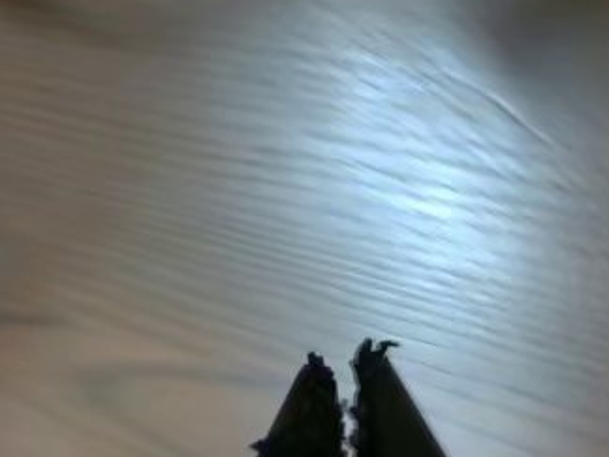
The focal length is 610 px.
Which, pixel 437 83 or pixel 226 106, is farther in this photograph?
pixel 226 106

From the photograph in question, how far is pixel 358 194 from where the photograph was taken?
0.494ft

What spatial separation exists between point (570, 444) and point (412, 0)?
135 millimetres

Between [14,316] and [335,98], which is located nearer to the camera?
[335,98]

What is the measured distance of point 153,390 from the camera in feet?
0.795

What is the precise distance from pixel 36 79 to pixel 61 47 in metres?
0.015

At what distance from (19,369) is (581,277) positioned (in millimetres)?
236

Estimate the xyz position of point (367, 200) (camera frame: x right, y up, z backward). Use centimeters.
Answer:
(1.6, 0.7, -15.1)

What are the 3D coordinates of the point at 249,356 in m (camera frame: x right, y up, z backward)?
(-0.018, -0.042, -0.207)

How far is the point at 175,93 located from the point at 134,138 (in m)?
0.022

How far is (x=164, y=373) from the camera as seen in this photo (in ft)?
0.761

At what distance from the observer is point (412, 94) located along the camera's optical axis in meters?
0.129

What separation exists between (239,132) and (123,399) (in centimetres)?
15.0

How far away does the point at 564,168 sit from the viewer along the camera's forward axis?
0.416 ft

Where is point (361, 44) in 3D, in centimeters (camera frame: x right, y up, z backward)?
(1.2, 3.9, -12.7)

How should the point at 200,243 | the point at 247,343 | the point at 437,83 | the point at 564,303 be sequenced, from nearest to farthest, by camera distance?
the point at 437,83, the point at 564,303, the point at 200,243, the point at 247,343

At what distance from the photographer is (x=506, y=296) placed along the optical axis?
0.502 feet

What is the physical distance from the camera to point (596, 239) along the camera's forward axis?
5.29 inches

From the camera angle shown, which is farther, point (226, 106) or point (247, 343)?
point (247, 343)

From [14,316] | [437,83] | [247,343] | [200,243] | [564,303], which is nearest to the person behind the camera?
[437,83]

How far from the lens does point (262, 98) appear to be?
0.472ft

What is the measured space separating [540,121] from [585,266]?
39 mm

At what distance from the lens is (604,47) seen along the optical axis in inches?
4.32
